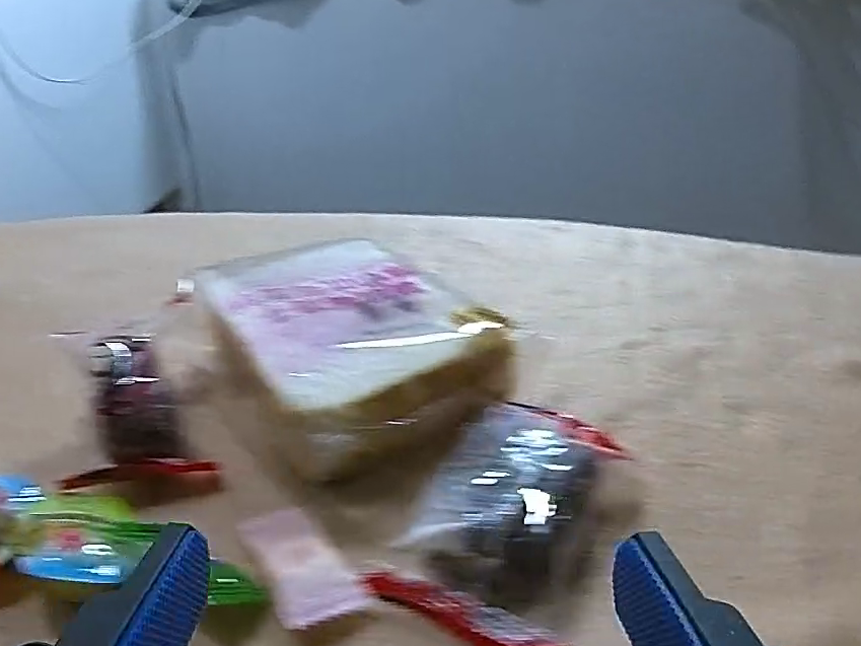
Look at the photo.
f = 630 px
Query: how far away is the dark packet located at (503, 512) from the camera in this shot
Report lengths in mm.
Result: ~154 millimeters
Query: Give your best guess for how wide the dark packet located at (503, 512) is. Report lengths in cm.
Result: ~4.2 centimeters
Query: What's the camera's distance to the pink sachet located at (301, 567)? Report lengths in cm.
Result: ~16.1 centimeters
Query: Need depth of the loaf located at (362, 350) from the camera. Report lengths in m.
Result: ~0.202 meters
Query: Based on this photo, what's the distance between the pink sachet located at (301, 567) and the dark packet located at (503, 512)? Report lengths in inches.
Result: ~2.2 inches
